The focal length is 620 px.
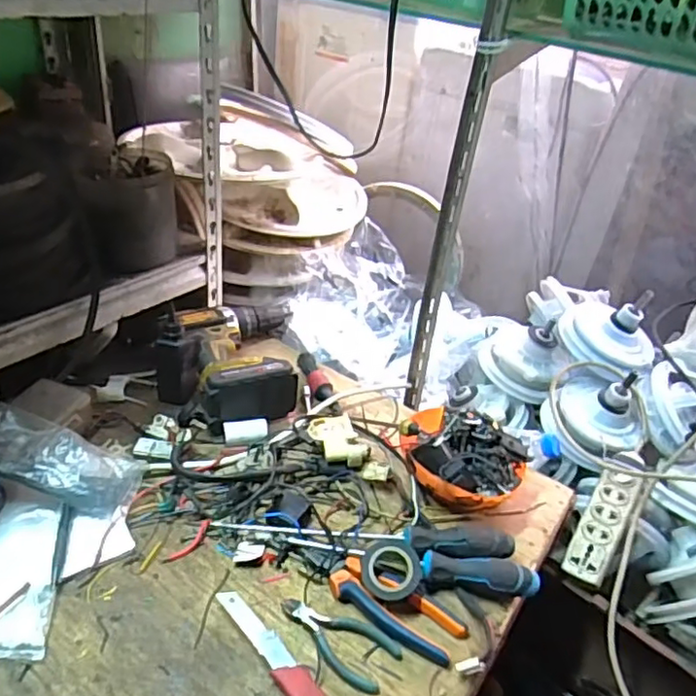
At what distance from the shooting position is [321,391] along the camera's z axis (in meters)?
0.844

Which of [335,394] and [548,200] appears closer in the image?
[335,394]

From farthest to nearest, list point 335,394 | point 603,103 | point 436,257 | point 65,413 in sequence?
1. point 603,103
2. point 335,394
3. point 436,257
4. point 65,413

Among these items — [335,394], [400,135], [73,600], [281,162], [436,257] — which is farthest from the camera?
[400,135]

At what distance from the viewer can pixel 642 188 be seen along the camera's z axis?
114.0cm

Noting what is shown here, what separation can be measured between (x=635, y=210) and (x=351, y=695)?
38.81 inches

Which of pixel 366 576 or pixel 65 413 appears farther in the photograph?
pixel 65 413

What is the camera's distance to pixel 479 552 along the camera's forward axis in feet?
2.074

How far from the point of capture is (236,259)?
1085 millimetres

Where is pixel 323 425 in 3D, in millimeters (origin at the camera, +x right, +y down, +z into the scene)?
(-30, 94, 755)

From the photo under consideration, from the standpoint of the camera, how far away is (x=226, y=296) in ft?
3.640

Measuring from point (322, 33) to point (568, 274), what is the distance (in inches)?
33.06

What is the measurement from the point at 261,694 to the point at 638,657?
0.500 m

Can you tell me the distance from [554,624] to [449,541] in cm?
28.4

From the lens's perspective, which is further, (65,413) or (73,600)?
(65,413)

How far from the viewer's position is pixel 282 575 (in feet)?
2.030

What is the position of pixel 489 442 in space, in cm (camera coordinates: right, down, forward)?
(16.1, 10.8, 70.5)

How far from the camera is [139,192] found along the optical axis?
2.800 feet

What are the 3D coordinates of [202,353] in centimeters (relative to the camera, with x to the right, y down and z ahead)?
(-19.7, 0.7, 84.0)

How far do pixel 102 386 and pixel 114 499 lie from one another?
21.2 cm

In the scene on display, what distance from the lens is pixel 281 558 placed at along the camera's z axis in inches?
24.96

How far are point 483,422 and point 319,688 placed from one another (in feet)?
1.121

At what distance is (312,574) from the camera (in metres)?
0.620
